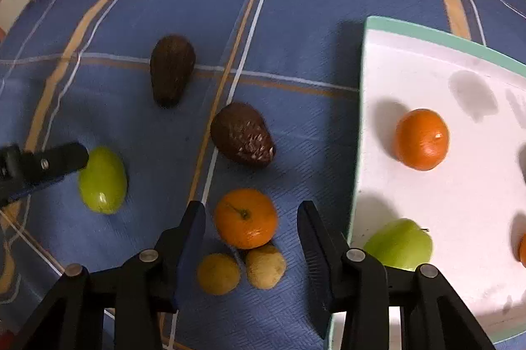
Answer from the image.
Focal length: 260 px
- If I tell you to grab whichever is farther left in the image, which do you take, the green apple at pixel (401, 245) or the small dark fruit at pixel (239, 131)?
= the small dark fruit
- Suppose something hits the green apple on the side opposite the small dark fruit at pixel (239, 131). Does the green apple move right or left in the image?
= left
